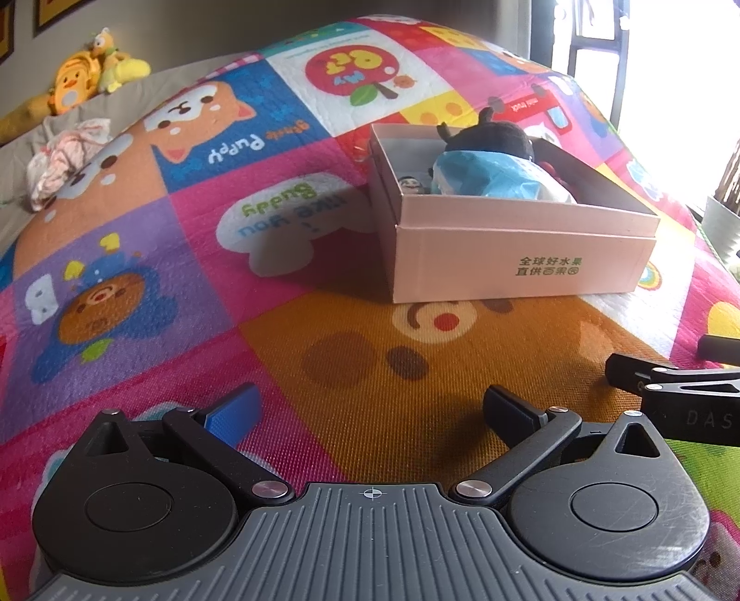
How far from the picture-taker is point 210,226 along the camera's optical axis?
0.28m

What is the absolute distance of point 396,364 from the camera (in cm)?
17.4

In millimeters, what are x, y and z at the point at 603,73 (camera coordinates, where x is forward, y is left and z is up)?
(1852, -1894, 1875)

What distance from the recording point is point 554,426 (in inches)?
3.11

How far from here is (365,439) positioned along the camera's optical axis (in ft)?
0.46

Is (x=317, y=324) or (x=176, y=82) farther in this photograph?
(x=176, y=82)

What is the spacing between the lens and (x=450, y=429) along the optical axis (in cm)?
14.4

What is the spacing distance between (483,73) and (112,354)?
0.57m

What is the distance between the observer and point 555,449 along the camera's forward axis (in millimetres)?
73

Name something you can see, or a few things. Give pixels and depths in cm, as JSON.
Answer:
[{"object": "pink cardboard box", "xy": [523, 259], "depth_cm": 19.0}, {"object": "black plush toy", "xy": [495, 137], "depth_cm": 25.1}]

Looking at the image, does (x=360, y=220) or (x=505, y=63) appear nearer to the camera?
(x=360, y=220)

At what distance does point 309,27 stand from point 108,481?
1.32 m

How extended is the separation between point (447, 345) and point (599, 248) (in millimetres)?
122

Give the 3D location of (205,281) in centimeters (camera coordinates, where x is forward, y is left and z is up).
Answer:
(22.8, 11.9, 1.6)

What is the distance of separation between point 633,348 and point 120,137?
0.55 meters

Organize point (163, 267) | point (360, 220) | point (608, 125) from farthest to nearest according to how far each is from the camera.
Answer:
point (608, 125) > point (360, 220) > point (163, 267)

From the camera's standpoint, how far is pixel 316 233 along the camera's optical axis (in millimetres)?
276

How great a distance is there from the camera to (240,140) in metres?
0.33
